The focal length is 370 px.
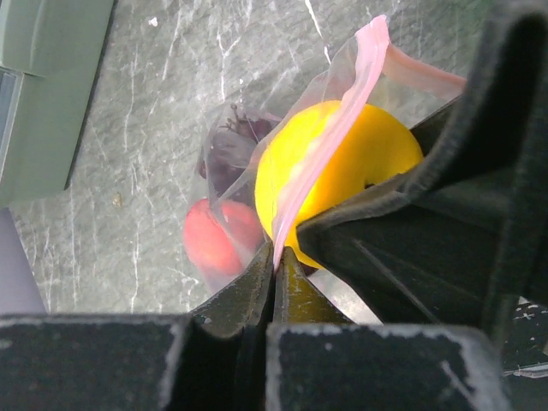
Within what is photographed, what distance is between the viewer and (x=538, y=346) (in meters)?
0.352

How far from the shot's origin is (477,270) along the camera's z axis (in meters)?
0.084

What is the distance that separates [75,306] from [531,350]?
0.573 metres

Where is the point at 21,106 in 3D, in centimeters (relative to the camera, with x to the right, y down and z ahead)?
(-25.9, -10.2, 39.3)

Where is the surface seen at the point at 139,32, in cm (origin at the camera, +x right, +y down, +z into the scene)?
(-16.3, -21.1, 46.0)

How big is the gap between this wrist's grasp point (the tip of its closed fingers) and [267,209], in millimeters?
19

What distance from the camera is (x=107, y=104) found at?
48.6 cm

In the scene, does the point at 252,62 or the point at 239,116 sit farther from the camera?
the point at 252,62

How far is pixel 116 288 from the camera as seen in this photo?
51.3cm

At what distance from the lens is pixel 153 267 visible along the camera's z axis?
490 mm

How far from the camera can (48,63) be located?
1.306ft

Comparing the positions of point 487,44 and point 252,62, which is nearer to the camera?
point 487,44

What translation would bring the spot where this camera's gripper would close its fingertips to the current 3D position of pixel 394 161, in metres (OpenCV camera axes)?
(0.049, -0.037, 0.005)

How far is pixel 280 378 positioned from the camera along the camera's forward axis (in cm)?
3.1

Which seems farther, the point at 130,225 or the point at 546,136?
the point at 130,225

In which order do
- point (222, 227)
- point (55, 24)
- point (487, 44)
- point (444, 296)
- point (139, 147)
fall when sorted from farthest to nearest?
1. point (139, 147)
2. point (55, 24)
3. point (222, 227)
4. point (444, 296)
5. point (487, 44)

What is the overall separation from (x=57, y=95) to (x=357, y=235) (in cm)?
44.0

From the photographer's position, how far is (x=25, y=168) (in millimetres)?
433

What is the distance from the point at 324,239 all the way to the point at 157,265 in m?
0.404

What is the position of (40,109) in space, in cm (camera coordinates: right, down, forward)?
(-25.5, -10.6, 41.8)

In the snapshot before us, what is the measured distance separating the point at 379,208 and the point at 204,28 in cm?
41.2

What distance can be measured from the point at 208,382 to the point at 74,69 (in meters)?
0.489

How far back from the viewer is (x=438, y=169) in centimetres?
6.3

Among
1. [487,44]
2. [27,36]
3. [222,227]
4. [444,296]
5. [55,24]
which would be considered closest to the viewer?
[487,44]

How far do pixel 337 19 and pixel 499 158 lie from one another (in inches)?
14.77

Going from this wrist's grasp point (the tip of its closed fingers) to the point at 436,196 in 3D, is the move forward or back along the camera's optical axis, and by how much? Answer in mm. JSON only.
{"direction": "back", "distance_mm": 79}

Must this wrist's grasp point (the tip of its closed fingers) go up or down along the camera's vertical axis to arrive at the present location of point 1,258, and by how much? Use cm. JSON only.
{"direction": "down", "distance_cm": 5.7}
